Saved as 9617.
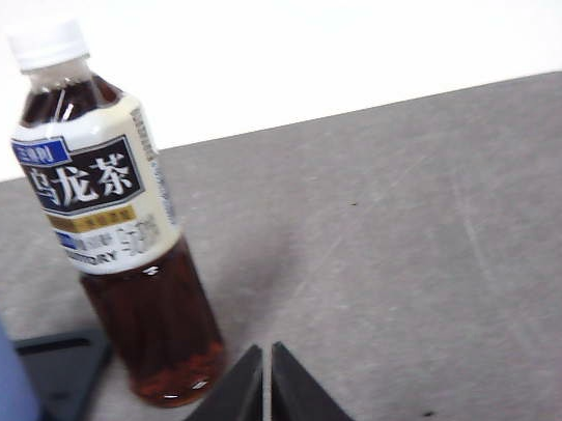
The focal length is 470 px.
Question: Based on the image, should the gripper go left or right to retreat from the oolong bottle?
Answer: Right.

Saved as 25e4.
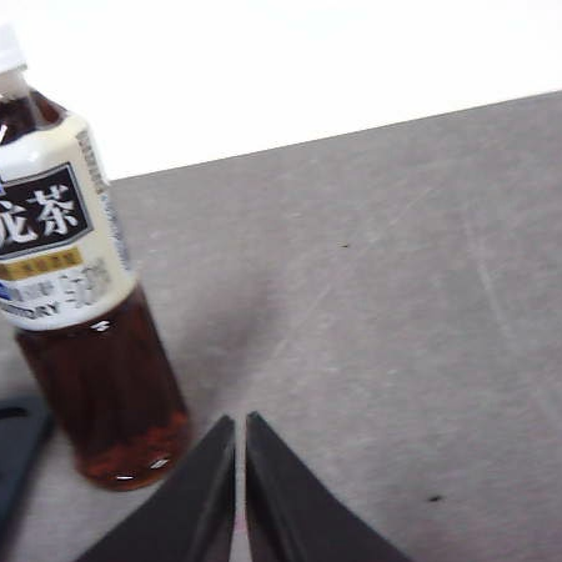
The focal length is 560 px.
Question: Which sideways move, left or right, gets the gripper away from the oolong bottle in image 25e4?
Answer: Right.

